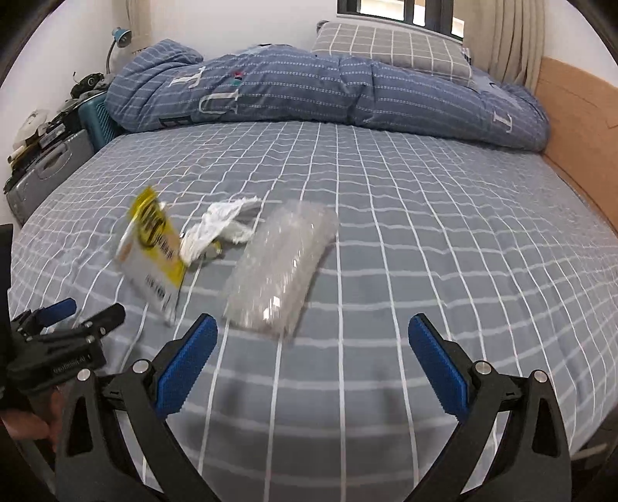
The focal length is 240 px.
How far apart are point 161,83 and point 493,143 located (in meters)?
1.301

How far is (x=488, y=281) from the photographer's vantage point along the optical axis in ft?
0.750

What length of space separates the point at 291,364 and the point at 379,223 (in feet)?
0.655

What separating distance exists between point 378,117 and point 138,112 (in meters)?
0.895

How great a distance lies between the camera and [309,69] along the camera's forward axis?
524 mm

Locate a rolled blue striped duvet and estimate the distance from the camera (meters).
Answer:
(309,92), 0.557 meters

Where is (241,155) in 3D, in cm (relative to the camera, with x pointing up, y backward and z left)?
(20.3, -45.7, 15.4)

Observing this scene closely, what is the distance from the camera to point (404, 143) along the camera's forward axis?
56.1 cm

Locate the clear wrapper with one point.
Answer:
[281,266]

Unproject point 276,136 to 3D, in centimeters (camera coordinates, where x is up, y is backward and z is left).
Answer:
(29.3, -54.8, 9.7)

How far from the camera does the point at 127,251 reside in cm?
13.7

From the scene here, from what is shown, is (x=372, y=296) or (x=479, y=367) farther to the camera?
(x=372, y=296)

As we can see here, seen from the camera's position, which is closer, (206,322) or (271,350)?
(206,322)

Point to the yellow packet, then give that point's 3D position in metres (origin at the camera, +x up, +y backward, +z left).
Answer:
[154, 251], at (0.000, -0.175, 0.141)

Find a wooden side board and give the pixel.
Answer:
(579, 128)

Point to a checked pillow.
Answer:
(390,46)

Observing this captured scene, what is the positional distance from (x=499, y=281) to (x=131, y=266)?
0.379 meters

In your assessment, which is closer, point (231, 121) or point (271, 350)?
point (271, 350)

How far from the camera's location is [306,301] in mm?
211

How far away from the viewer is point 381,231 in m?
0.279

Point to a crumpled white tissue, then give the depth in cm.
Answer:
(224,228), 23.4 cm

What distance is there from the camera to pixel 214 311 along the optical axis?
0.201 meters

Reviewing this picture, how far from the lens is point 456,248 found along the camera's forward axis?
266mm
